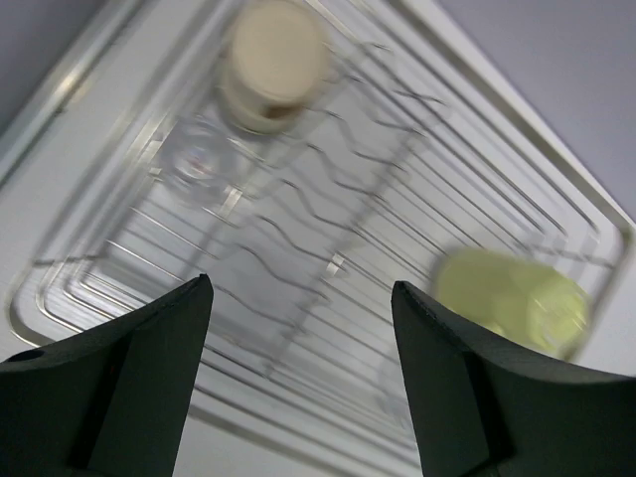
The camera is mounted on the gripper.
tool tip to the dish rack at [402, 169], distance please
Answer: 280 millimeters
